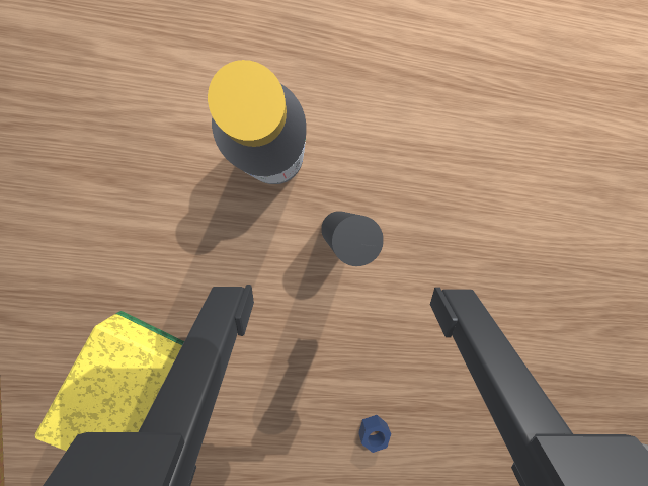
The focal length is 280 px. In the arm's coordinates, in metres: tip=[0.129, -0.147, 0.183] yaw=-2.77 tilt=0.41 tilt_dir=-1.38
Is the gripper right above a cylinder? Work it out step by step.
Cylinder: at (352, 237)
Where the gripper would land: (319, 246)
Error right in the image ≈ 0.013 m
Error up in the image ≈ 0.017 m
Image right, in the arm's axes = (cos(yaw), sin(yaw)) = (cos(-2.77), sin(-2.77)) = (-0.932, -0.363)
Image up, in the arm's axes = (-sin(yaw), cos(yaw)) = (0.363, -0.932)
Move = error right × image right + error up × image up = 0.013 × (-0.932, -0.363) + 0.017 × (0.363, -0.932) = (-0.006, -0.021) m
Goal = tip + move = (0.129, -0.147) + (-0.006, -0.021) = (0.123, -0.168) m
Distance to move = √((-0.006)² + (-0.021)²) = 0.022 m
Lined up (within 0.02 m)? 0.022 ≥ 0.02, so no
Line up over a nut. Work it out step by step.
Nut: at (377, 438)
Where the gripper would land: (319, 246)
Error right in the image ≈ 0.059 m
Error up in the image ≈ -0.190 m
Image right, in the arm's axes = (cos(yaw), sin(yaw)) = (cos(-2.77), sin(-2.77)) = (-0.932, -0.363)
Image up, in the arm's axes = (-sin(yaw), cos(yaw)) = (0.363, -0.932)
Move = error right × image right + error up × image up = 0.059 × (-0.932, -0.363) + (-0.190) × (0.363, -0.932) = (-0.124, 0.156) m
Goal = tip + move = (0.129, -0.147) + (-0.124, 0.156) = (0.005, 0.009) m
Distance to move = √((-0.124)² + 0.156²) = 0.199 m
Already lined up (within 0.02 m)? 0.199 ≥ 0.02, so no
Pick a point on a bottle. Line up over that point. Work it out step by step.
Bottle: at (257, 122)
Where the gripper would land: (319, 246)
Error right in the image ≈ -0.035 m
Error up in the image ≈ 0.070 m
Image right, in the arm's axes = (cos(yaw), sin(yaw)) = (cos(-2.77), sin(-2.77)) = (-0.932, -0.363)
Image up, in the arm's axes = (-sin(yaw), cos(yaw)) = (0.363, -0.932)
Move = error right × image right + error up × image up = -0.035 × (-0.932, -0.363) + 0.070 × (0.363, -0.932) = (0.058, -0.053) m
Goal = tip + move = (0.129, -0.147) + (0.058, -0.053) = (0.187, -0.200) m
Distance to move = √(0.058² + (-0.053)²) = 0.079 m
Already lined up (within 0.02 m)? 0.079 ≥ 0.02, so no
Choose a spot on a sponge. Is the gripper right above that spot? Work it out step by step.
Sponge: at (110, 381)
Where the gripper would land: (319, 246)
Error right in the image ≈ -0.163 m
Error up in the image ≈ -0.102 m
Image right, in the arm's axes = (cos(yaw), sin(yaw)) = (cos(-2.77), sin(-2.77)) = (-0.932, -0.363)
Image up, in the arm's axes = (-sin(yaw), cos(yaw)) = (0.363, -0.932)
Move = error right × image right + error up × image up = -0.163 × (-0.932, -0.363) + (-0.102) × (0.363, -0.932) = (0.115, 0.154) m
Goal = tip + move = (0.129, -0.147) + (0.115, 0.154) = (0.244, 0.007) m
Distance to move = √(0.115² + 0.154²) = 0.192 m
Lined up (within 0.02 m)? 0.192 ≥ 0.02, so no
